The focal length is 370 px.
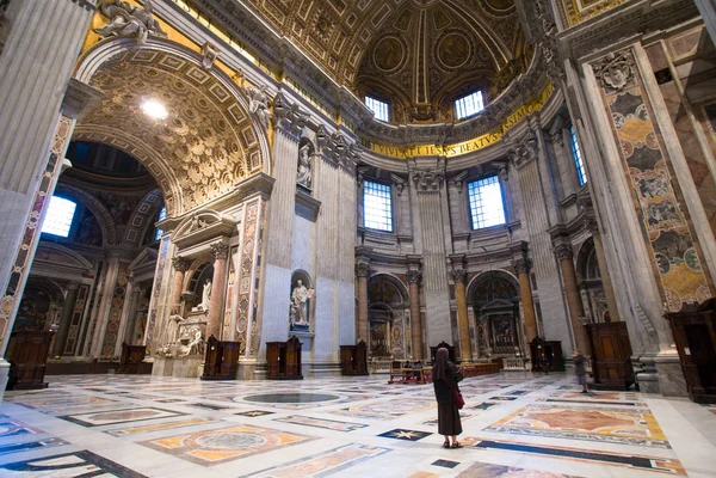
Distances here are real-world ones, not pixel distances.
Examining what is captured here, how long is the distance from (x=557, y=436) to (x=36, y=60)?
954cm

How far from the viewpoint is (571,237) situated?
14.6 m

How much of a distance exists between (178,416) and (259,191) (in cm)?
912

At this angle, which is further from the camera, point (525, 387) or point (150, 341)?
point (150, 341)

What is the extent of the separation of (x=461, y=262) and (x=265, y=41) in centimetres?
1282

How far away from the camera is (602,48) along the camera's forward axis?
7938 mm

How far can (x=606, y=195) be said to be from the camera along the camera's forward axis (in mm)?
7629

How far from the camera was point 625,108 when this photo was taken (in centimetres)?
730

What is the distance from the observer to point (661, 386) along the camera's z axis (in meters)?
5.76

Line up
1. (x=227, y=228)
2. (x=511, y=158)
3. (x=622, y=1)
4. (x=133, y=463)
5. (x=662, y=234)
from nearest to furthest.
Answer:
(x=133, y=463) < (x=662, y=234) < (x=622, y=1) < (x=227, y=228) < (x=511, y=158)

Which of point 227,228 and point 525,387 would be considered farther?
point 227,228

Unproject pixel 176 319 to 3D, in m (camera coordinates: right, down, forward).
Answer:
(-6.81, 3.02, 13.78)

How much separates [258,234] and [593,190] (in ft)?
31.3

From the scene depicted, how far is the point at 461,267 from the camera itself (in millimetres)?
18078

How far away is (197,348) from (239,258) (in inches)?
136

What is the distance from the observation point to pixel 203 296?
44.2 ft

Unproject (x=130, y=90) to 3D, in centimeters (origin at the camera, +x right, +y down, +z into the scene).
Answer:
(-739, -483, 1196)

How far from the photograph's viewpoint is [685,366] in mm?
5316

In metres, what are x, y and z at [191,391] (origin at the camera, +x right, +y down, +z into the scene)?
(-3.17, 2.90, 7.01)

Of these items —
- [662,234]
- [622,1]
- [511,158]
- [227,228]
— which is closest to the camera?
[662,234]

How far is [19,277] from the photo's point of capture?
20.2ft

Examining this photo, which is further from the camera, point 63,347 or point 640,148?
point 63,347

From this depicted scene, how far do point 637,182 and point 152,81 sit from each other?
13.4 metres
